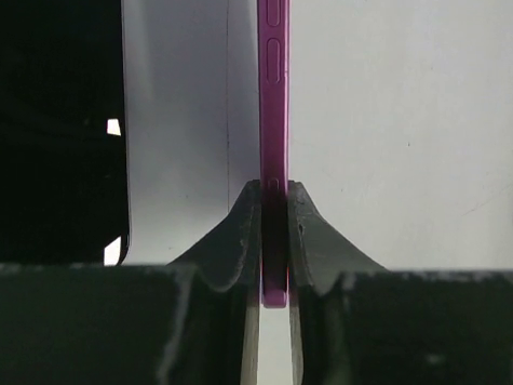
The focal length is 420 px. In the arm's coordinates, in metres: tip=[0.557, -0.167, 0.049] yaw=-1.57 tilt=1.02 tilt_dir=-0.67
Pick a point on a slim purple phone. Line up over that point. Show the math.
Slim purple phone: pixel (272, 64)
Where the gripper would land: (217, 167)
Offset right in the image: about -0.026 m (as if seen from straight overhead; perspective puts the point's pixel right of the landing spot)
Offset up in the image: about 0.040 m
Image right, in the arm's axes = (cos(yaw), sin(yaw)) = (cos(-1.57), sin(-1.57)) = (0.001, -1.000)
Image up, in the arm's axes = (-sin(yaw), cos(yaw)) = (1.000, 0.001)
Move = offset right * image right + offset up * image up = -0.026 * (0.001, -1.000) + 0.040 * (1.000, 0.001) = (0.040, 0.026) m
New position = tip + move = (0.557, -0.167) + (0.040, 0.026) = (0.597, -0.141) m
Distance to move = sqrt(0.040^2 + 0.026^2) = 0.048 m
Lined up before moving (within 0.02 m)? 0.048 >= 0.02, so no
